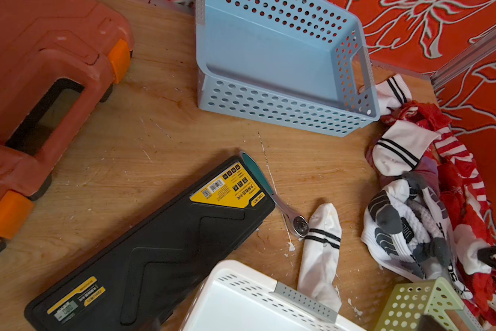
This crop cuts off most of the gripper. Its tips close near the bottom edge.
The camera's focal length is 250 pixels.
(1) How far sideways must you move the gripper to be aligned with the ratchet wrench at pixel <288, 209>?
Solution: right by 0.004 meters
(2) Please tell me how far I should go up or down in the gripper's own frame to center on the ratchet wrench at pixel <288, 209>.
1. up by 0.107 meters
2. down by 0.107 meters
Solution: 2. down by 0.107 meters
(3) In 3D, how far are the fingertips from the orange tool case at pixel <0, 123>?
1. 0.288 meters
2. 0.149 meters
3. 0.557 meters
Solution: 1. 0.288 meters
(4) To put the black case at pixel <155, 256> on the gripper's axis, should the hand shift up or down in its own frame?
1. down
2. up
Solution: 1. down
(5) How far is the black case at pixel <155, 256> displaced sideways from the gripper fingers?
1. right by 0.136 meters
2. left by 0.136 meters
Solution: 2. left by 0.136 meters
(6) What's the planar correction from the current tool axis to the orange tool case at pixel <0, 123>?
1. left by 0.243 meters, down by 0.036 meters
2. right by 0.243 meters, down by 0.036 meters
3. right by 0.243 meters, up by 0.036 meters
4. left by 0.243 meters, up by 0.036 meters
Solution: 4. left by 0.243 meters, up by 0.036 meters
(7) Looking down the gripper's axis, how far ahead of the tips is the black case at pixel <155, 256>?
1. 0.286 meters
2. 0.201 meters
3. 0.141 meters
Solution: 3. 0.141 meters
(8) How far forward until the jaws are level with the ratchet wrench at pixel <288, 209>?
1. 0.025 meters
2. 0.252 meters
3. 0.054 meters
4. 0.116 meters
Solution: 2. 0.252 meters
